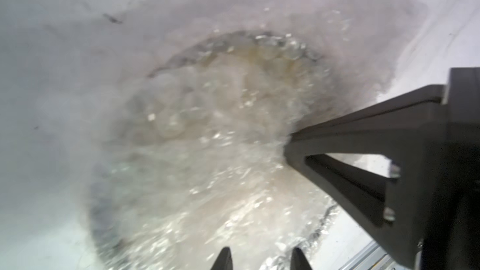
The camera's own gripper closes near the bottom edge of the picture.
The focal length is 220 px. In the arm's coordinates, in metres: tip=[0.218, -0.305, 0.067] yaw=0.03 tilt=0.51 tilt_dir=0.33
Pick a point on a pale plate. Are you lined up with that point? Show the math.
Pale plate: pixel (213, 104)
Where the gripper would land: (230, 200)
Error right in the image ≈ -0.006 m
Error up in the image ≈ 0.056 m
Image right, in the arm's axes = (cos(yaw), sin(yaw)) = (cos(0.03), sin(0.03)) = (1.000, 0.030)
Image up, in the arm's axes = (-sin(yaw), cos(yaw)) = (-0.030, 1.000)
Move = error right × image right + error up × image up = -0.006 × (1.000, 0.030) + 0.056 × (-0.030, 1.000) = (-0.008, 0.056) m
Target = tip + move = (0.218, -0.305) + (-0.008, 0.056) = (0.210, -0.249) m
Length of the move = √((-0.008)² + 0.056²) = 0.057 m
Lined up (within 0.02 m)? 0.057 ≥ 0.02, so no
